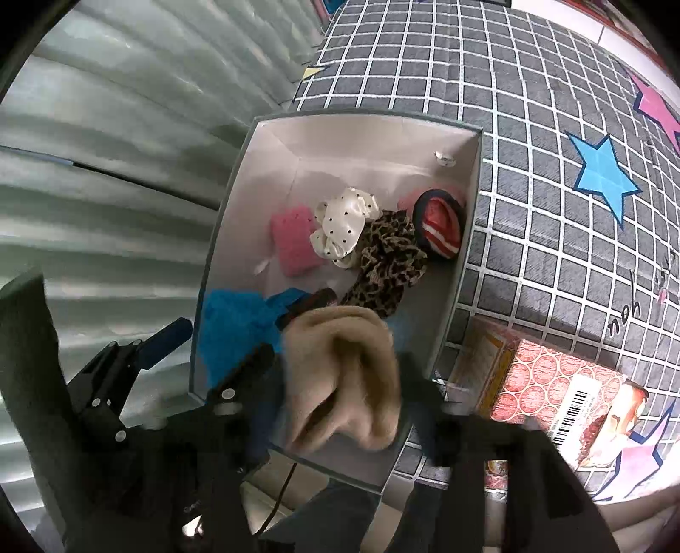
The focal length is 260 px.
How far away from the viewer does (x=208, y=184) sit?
28.42 inches

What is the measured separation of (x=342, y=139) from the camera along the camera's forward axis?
0.727 ft

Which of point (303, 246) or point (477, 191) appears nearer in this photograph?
point (477, 191)

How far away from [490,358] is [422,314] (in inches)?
4.52

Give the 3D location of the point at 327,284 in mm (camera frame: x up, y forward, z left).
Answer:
(6, 273, 15)

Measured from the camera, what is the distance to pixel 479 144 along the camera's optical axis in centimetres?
14.4

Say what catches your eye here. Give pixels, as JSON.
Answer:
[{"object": "blurred beige cloth", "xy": [344, 374]}]

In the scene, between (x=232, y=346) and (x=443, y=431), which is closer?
(x=443, y=431)

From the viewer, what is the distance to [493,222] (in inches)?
8.72

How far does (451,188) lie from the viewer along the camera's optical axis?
233mm

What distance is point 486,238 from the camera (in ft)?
0.736

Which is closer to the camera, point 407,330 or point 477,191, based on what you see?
point 477,191

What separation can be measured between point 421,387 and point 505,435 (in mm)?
39

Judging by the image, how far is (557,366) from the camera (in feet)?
0.273

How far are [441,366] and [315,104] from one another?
1.160ft

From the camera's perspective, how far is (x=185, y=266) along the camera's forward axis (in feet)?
2.448

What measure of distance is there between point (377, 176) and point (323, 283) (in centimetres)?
12.8

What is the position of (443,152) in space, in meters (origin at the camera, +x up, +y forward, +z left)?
(0.120, 0.193, -0.087)
